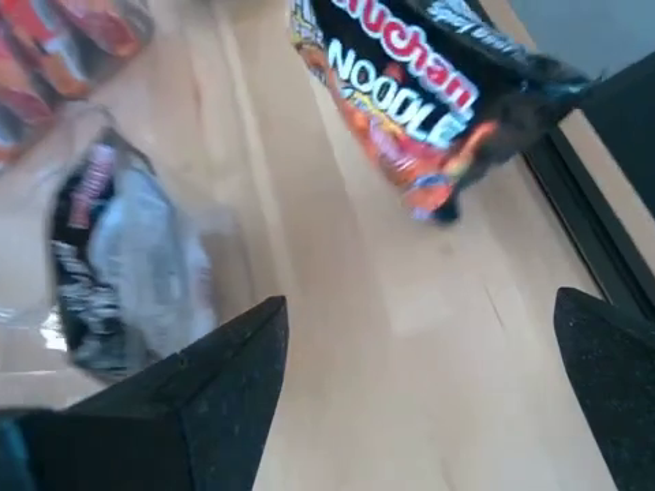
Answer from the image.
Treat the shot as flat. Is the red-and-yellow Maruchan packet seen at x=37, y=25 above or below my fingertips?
above

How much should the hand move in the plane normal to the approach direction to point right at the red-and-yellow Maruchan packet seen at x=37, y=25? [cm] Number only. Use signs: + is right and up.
-29.1, 9.9

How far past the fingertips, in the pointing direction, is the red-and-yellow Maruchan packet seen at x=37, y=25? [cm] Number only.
30.8

